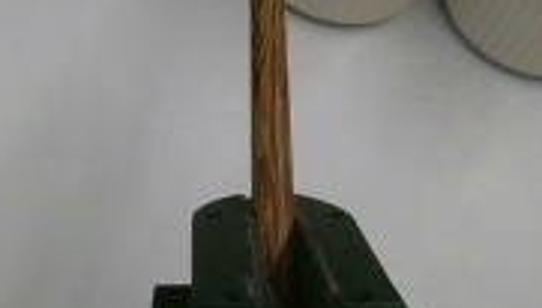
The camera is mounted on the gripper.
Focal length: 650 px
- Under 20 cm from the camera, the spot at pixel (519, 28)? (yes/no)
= No
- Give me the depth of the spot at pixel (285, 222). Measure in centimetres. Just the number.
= 10.4
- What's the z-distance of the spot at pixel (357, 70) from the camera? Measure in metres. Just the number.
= 0.298
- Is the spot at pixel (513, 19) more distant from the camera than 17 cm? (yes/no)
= Yes
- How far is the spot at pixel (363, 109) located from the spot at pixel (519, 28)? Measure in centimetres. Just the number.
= 7.5
